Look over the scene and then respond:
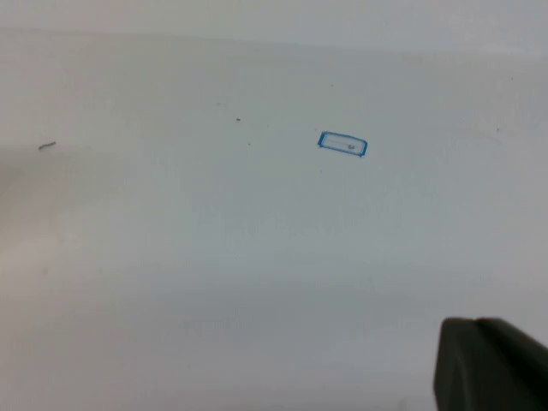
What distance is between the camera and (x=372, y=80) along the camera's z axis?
0.44 meters

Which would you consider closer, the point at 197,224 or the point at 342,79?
the point at 197,224

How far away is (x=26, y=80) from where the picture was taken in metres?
0.43

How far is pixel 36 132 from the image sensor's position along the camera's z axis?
1.259 feet

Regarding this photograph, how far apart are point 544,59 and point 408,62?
0.12 meters

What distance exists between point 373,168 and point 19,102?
0.28 metres

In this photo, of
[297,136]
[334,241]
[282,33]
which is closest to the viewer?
[334,241]

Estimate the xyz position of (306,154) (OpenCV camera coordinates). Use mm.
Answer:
(29, -41, 373)

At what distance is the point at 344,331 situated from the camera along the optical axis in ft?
0.89

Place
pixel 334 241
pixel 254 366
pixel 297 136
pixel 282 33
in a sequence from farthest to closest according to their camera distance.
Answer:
1. pixel 282 33
2. pixel 297 136
3. pixel 334 241
4. pixel 254 366

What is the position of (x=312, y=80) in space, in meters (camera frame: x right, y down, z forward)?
(0.038, -0.112, 0.442)

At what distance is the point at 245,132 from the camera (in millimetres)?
394

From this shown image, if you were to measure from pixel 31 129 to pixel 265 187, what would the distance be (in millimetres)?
182

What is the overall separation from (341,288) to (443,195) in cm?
10.7

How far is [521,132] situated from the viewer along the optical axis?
15.61 inches

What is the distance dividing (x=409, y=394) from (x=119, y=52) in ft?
1.25

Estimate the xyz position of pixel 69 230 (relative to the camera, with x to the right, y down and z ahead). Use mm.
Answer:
(-120, 12, 317)

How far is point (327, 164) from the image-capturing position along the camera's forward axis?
365mm

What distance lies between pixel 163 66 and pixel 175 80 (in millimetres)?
25

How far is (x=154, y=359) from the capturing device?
25.9cm

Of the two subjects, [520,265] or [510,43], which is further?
[510,43]

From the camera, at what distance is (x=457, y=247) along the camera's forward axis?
313mm

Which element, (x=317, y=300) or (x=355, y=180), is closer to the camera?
(x=317, y=300)
